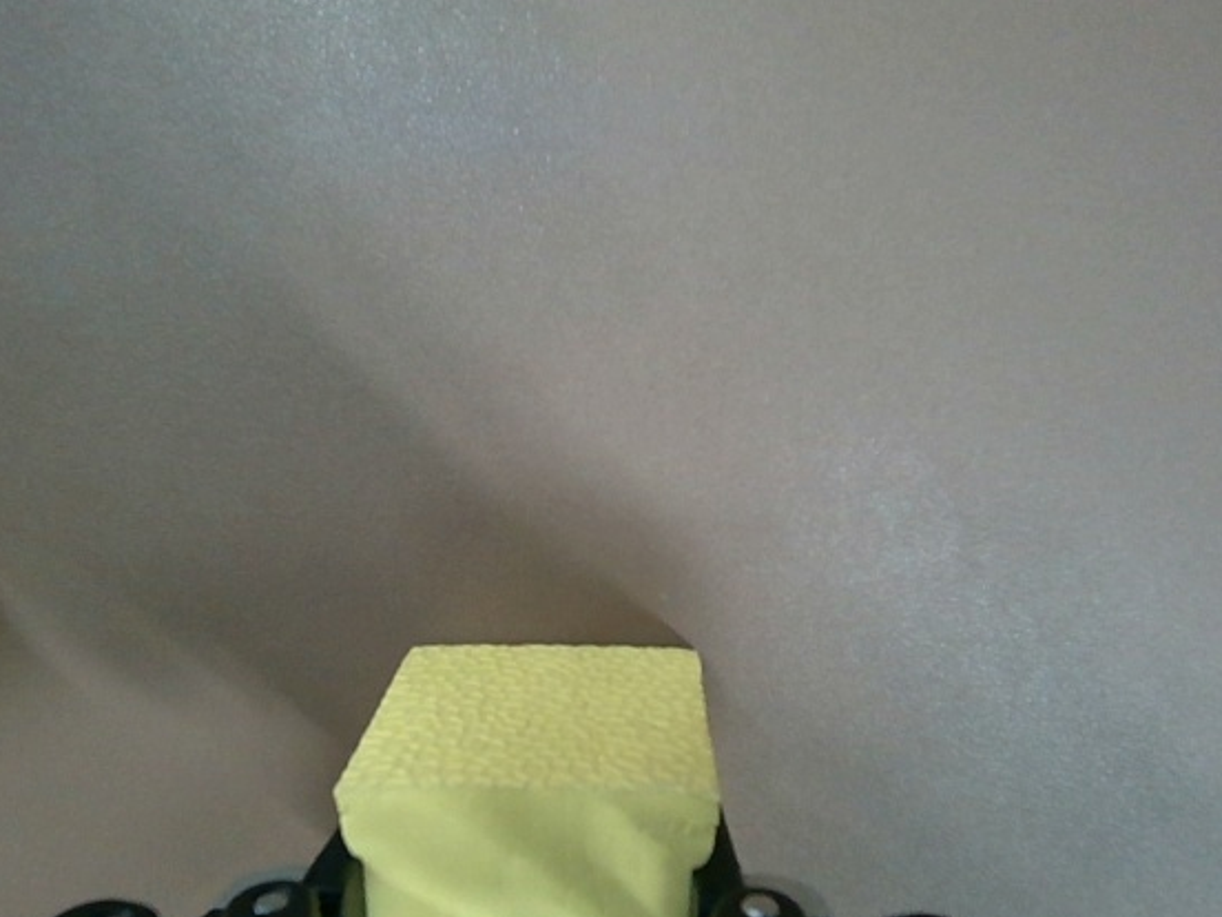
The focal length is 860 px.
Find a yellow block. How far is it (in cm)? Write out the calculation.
Location: (530, 789)
Edge pixels: (353, 851), (709, 851)
Size in pixels = 709 − 353 = 356 px
Actual size ≈ 5.4 cm
Distance = focal length × actual size ÷ size in pixels = 860 × 5.4 ÷ 356 = 13.0 cm
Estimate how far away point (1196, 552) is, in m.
0.170
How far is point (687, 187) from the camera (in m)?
0.159
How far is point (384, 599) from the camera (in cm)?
18.0
